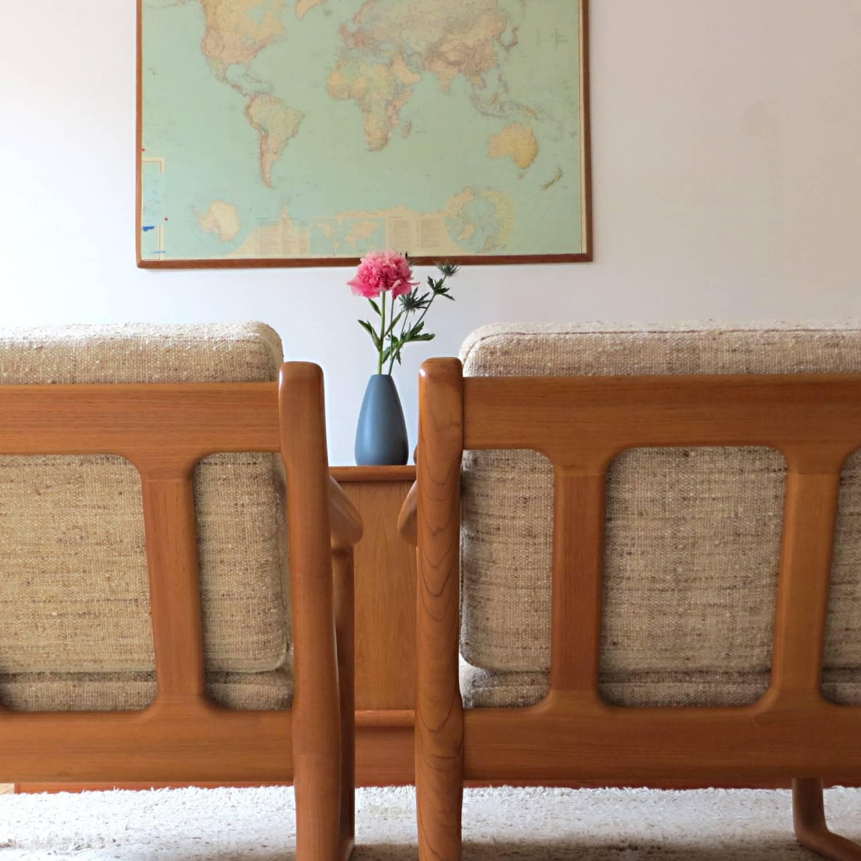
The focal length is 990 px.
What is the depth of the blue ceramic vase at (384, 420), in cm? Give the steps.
Edges: (380, 373), (382, 465)
Physical size ≈ 21.6 cm
Size in the image = sqrt((382 - 380)^2 + (465 - 373)^2) = 92 px
Depth = focal length * physical size / size in the image = 990 * 21.6 / 92 = 232.4 cm
